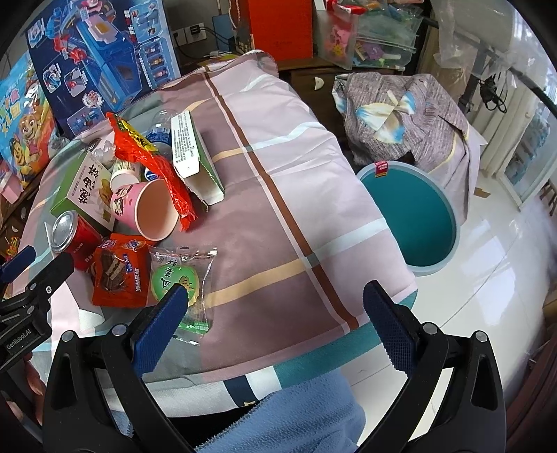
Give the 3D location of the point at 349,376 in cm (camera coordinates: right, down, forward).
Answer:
(23.6, 48.4, 52.4)

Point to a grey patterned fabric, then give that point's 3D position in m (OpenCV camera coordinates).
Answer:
[404, 115], at (0.274, -0.232, 0.352)

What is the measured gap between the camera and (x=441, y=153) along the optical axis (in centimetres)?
37.0

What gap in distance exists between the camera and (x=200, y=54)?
0.68m

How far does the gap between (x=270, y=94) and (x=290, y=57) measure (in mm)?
361

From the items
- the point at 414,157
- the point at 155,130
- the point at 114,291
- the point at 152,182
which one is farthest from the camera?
the point at 414,157

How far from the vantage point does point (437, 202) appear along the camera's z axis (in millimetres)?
350

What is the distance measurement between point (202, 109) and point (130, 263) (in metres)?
0.36

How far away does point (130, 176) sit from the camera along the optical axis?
0.822 ft

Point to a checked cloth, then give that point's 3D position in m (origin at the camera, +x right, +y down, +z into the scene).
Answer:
(279, 167), at (0.005, -0.079, 0.293)

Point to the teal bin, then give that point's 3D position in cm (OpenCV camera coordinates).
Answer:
(414, 209), at (31.5, -3.4, 41.1)

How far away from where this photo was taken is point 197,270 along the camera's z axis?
200mm

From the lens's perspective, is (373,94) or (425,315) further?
(425,315)

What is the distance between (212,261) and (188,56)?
2.992ft

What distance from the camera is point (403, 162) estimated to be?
400 millimetres

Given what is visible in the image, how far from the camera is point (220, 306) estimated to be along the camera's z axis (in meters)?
0.20

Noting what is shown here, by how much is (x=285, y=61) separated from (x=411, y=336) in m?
0.75

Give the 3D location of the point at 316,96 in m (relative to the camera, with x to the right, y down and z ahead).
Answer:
(0.141, -0.437, 0.632)

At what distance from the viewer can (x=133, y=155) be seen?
9.56 inches

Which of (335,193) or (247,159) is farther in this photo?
(247,159)
